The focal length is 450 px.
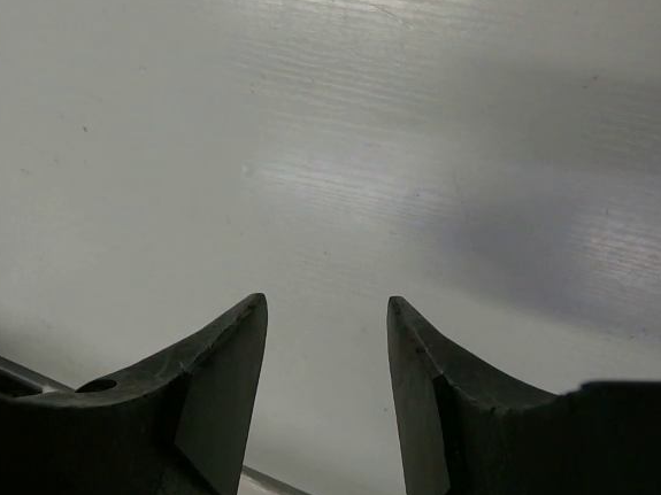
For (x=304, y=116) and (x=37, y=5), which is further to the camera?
(x=37, y=5)

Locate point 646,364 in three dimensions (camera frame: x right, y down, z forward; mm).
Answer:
(143, 53, 197)

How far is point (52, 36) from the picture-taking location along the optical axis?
0.779 feet

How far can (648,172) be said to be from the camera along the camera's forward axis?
0.161 metres

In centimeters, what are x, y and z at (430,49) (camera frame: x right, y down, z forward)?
(3.8, -7.5, 17.0)

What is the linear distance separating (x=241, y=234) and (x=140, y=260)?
0.091 meters

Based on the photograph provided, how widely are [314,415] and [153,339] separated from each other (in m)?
0.136

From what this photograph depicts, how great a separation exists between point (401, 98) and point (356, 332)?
0.133 metres

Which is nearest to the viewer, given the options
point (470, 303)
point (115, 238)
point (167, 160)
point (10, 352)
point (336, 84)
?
point (336, 84)

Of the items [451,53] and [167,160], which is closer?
[451,53]

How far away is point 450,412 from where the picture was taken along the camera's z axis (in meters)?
0.062

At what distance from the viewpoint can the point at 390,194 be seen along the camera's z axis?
206mm

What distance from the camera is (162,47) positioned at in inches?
8.46

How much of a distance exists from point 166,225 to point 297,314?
0.315 feet

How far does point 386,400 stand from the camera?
10.86 inches

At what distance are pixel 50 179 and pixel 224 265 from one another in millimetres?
134

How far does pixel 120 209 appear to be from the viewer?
28.5 cm

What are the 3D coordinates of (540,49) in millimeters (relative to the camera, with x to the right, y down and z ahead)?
(74, -70, 156)

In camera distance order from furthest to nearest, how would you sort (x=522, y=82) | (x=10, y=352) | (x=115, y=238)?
(x=10, y=352), (x=115, y=238), (x=522, y=82)

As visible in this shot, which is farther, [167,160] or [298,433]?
[298,433]

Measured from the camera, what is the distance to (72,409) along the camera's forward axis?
1.81 inches

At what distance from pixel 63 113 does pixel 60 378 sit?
0.974 feet

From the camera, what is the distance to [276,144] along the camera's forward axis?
21.7cm
